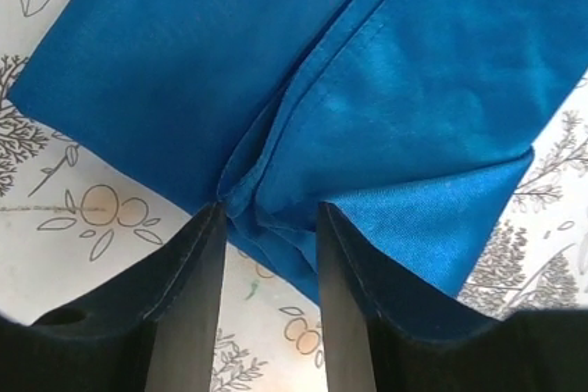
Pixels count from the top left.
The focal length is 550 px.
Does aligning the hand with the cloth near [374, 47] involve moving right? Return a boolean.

true

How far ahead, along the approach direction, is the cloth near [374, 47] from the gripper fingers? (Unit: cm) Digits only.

5.9

